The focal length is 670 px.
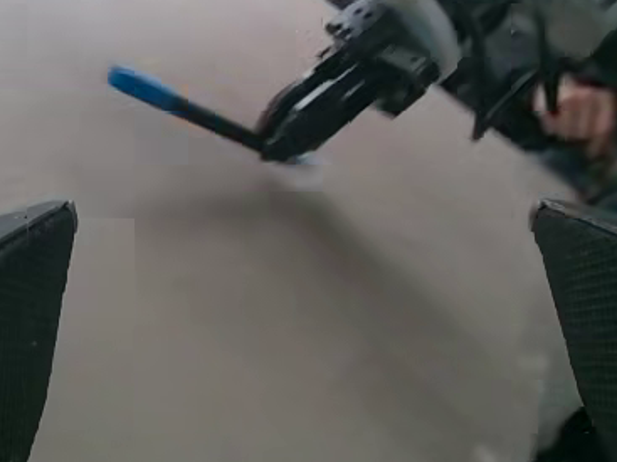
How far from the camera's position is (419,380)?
0.992ft

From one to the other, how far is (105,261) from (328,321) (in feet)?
0.341

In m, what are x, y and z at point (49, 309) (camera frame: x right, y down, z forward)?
(-0.035, 0.011, 0.087)

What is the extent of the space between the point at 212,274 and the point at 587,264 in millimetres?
192

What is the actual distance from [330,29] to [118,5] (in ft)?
0.465

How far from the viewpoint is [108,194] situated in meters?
0.263

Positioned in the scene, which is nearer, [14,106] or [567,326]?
[567,326]

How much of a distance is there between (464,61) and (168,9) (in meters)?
0.212

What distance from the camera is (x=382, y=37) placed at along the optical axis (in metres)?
0.335

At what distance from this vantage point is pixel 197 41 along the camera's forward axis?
16.75 inches

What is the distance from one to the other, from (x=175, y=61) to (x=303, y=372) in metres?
0.214

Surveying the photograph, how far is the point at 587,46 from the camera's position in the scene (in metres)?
0.320

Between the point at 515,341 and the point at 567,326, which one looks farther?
the point at 515,341

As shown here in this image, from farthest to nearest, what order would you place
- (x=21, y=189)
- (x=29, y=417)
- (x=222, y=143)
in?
(x=222, y=143) > (x=21, y=189) > (x=29, y=417)

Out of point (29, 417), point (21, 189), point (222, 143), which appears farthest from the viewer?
point (222, 143)

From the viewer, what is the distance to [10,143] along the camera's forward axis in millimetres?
251

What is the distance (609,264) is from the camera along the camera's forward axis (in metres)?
0.087

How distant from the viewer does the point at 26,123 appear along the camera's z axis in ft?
0.870

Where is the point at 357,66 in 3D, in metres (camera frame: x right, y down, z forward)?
(0.025, -0.086, 0.345)

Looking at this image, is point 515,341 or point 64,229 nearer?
point 64,229

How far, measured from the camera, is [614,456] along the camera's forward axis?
8.5 centimetres

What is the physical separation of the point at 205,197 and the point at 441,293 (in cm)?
14.2

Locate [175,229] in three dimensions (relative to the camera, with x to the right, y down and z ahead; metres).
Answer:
(-0.056, -0.001, 0.273)
